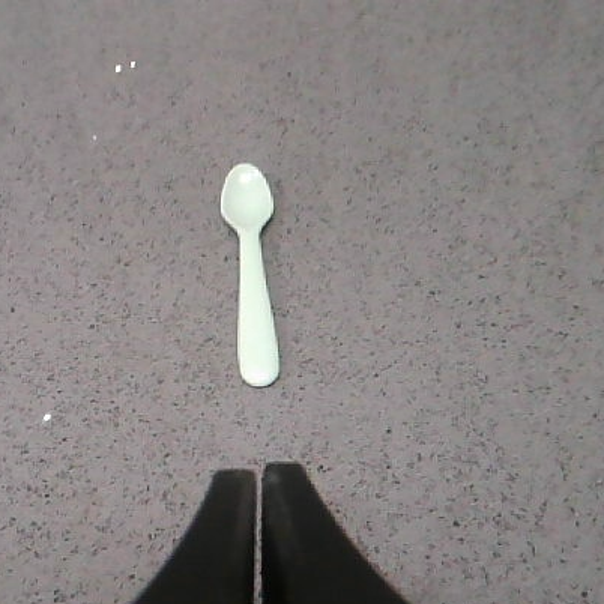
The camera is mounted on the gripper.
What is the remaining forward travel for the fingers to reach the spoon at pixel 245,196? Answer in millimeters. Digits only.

356

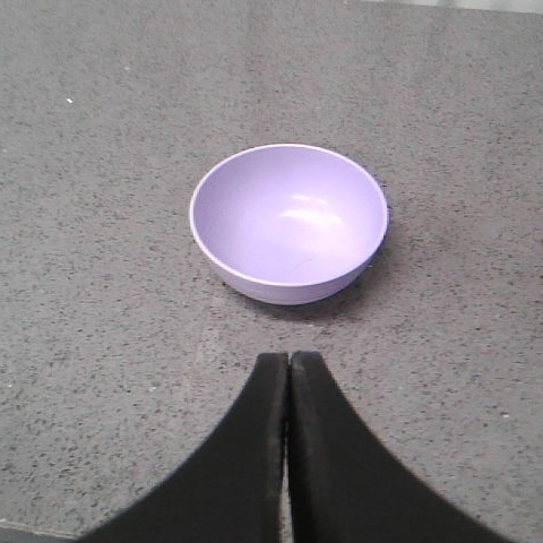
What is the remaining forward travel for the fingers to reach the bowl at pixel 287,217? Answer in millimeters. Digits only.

310

